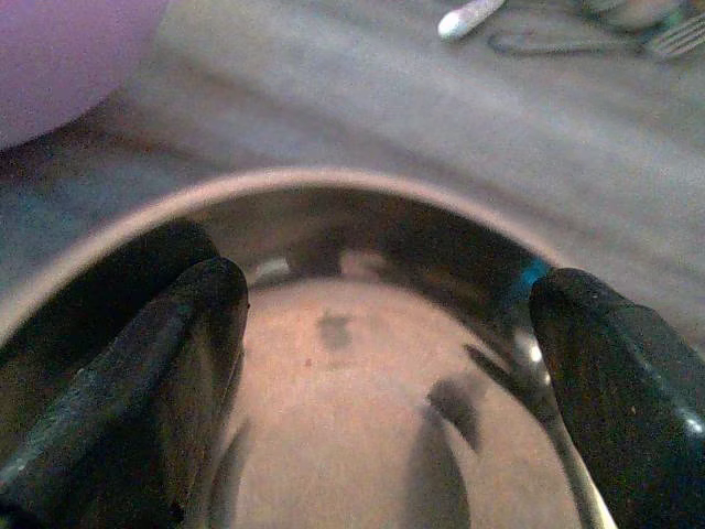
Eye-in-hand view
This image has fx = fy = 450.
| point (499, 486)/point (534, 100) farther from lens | point (534, 100) |
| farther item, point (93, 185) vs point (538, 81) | point (538, 81) |
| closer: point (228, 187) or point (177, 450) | point (177, 450) |
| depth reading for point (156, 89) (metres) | 0.149 |
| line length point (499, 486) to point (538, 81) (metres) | 0.195 |
